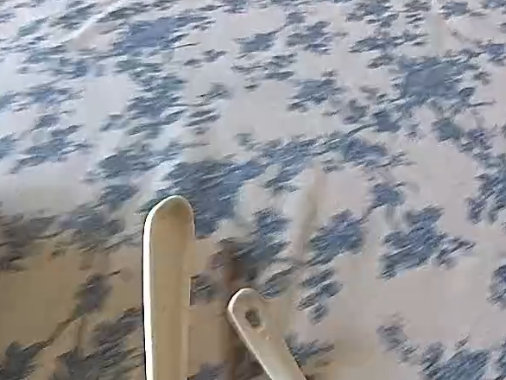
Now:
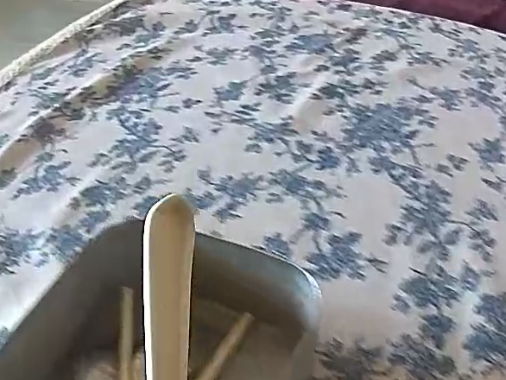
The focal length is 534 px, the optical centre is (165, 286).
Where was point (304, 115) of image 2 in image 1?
[83, 36]
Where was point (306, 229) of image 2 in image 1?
[36, 128]
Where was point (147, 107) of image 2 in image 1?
out of view
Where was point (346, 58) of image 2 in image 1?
out of view
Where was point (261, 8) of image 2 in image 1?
out of view
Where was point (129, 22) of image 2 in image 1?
out of view
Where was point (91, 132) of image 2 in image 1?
out of view
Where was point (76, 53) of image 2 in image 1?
out of view
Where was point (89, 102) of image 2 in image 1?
out of view
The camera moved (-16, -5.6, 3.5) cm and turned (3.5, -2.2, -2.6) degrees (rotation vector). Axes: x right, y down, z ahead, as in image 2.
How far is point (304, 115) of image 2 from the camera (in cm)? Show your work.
Match in image 1: (83, 36)
Lens distortion: too large to triangulate
Estimated depth ≈ 41.2 cm
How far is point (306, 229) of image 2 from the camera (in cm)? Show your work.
Match in image 1: (36, 128)
Lens distortion: too large to triangulate
Estimated depth ≈ 32.7 cm
